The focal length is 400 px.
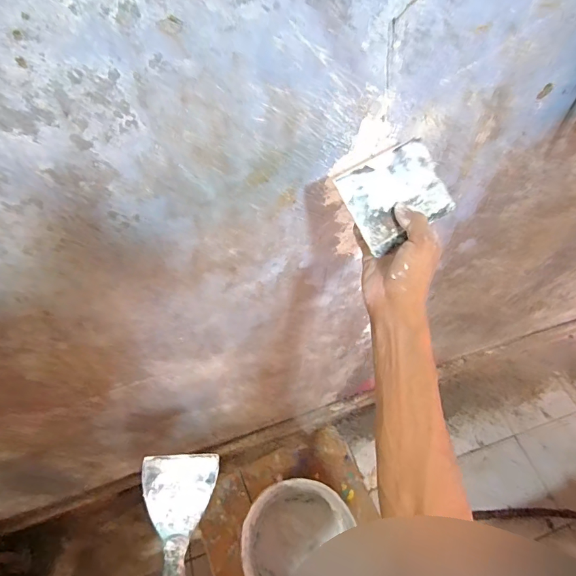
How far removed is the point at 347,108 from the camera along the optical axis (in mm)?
406

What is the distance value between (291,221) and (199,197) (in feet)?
0.43

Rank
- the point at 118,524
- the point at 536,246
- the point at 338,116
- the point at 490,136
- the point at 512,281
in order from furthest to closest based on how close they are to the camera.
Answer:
1. the point at 118,524
2. the point at 512,281
3. the point at 536,246
4. the point at 490,136
5. the point at 338,116

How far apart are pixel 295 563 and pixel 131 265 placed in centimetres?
55.3

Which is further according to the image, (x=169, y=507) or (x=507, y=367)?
(x=507, y=367)

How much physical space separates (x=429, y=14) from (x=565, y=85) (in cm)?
25.4

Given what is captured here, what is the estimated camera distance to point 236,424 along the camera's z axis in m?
1.16

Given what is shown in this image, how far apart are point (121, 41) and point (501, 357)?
1563 millimetres

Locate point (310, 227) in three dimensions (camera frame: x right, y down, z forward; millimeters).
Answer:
(31, -83, 544)

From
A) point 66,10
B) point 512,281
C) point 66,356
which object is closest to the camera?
point 66,10

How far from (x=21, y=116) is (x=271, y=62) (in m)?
0.21

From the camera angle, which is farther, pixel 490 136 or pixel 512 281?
pixel 512 281

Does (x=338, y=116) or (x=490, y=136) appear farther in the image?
(x=490, y=136)

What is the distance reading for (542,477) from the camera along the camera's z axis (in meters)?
1.35

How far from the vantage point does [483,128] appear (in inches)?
19.54

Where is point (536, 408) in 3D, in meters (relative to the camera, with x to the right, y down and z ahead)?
(0.975, 0.473, 1.530)

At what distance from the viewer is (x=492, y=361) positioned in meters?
1.46

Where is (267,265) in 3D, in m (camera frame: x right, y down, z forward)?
(-0.031, -0.034, 0.582)

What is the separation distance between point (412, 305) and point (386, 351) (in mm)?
51

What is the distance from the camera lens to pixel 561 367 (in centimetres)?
161.3

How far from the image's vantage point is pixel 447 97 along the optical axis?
43.9cm

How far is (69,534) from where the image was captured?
1291 millimetres

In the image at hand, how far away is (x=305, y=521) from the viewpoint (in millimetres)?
695
